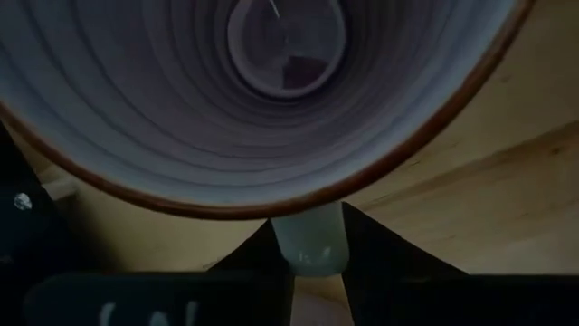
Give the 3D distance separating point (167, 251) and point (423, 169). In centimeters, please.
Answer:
Looks like 14.8 cm.
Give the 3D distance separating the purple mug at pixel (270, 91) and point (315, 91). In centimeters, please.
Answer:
Looks like 2.0 cm.
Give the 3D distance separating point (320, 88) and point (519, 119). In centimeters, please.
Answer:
Looks like 9.2 cm.
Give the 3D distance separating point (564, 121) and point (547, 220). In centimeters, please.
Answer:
Looks like 4.7 cm.
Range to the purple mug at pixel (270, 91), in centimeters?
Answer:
I'd estimate 12.9 cm.
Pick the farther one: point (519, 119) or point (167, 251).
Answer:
Point (167, 251) is more distant.
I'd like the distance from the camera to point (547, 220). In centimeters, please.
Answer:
Maybe 14.0 cm.
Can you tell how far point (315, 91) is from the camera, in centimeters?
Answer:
Looks like 12.6 cm.
